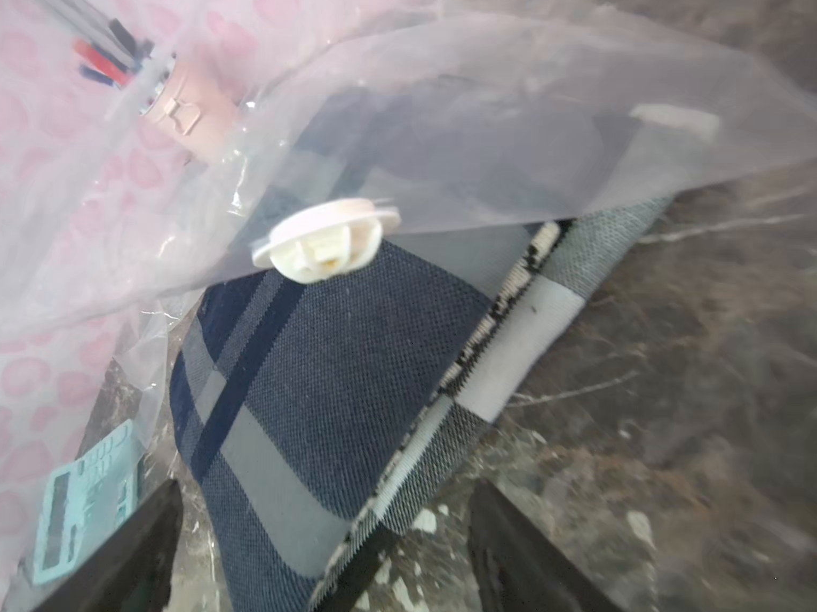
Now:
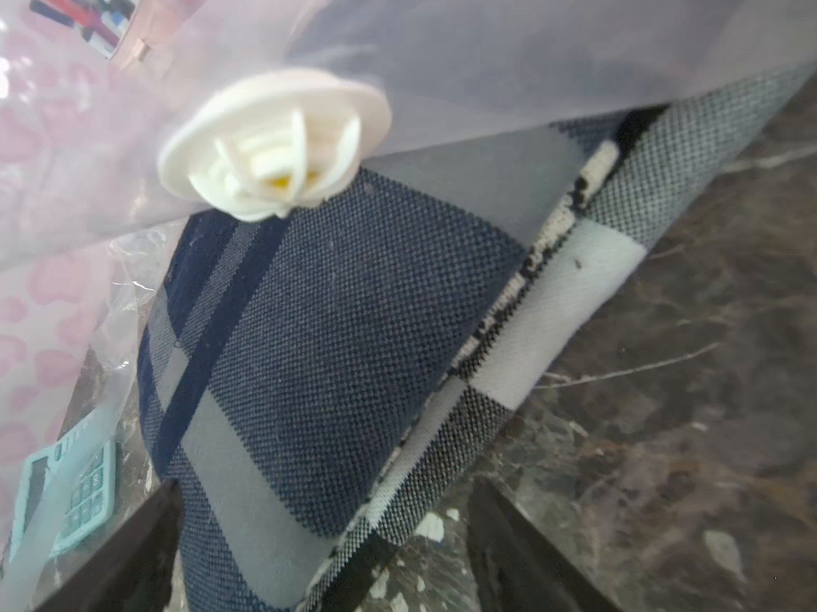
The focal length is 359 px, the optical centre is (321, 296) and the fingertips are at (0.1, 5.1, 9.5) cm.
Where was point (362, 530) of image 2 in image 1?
[370, 521]
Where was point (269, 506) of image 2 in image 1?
[299, 495]
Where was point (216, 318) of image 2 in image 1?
[251, 346]
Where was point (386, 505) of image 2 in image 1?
[390, 500]
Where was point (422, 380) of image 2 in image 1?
[418, 396]
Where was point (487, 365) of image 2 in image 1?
[468, 386]
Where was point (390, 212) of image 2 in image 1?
[393, 269]
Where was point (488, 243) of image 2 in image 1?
[464, 296]
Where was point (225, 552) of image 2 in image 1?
[262, 535]
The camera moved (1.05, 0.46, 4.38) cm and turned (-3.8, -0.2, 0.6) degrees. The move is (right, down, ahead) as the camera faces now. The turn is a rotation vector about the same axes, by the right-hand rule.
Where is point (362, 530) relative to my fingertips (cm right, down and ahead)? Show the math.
Match in image 1: (370, 521)
Lens distortion: small
Without the rotation = (370, 521) rotated by (3.8, 0.2, -0.6) degrees = (372, 489)
Disparity in y = 489 − 530 = -41 px
Pixels from centre = 489 − 296 = 193 px
Depth = (focal length × move down − pixels from centre × move ahead) ÷ disparity = (359 × 0.46 − 193 × 4.38) ÷ (-41) = (165.14 − 845.34) ÷ (-41) = -680.2 ÷ (-41) = 16.6 cm
Right of the camera ≈ 1.9 cm
Down from the camera ≈ 10.1 cm
From the fingertips = (right, down, depth) − fingertips = (1.9, 10.1, 16.6) − (0.1, 5.1, 9.5) = (1.8, 5.0, 7.1) cm
Between the fingers? no
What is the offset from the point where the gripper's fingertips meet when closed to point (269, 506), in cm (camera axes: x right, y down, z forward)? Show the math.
Match in image 1: (299, 495)
Lens distortion: small
Without the rotation = (299, 495) rotated by (3.8, 0.2, -0.6) degrees = (303, 465)
Disparity in y = 465 − 506 = -41 px
Pixels from centre = 465 − 296 = 169 px
Depth = (focal length × move down − pixels from centre × move ahead) ÷ disparity = (359 × 0.46 − 169 × 4.38) ÷ (-41) = (165.14 − 740.22) ÷ (-41) = -575.08 ÷ (-41) = 14.0 cm
Right of the camera ≈ -2.0 cm
Down from the camera ≈ 7.6 cm
From the fingertips = (right, down, depth) − fingertips = (-2.0, 7.6, 14.0) − (0.1, 5.1, 9.5) = (-2.1, 2.5, 4.5) cm
Between the fingers? no
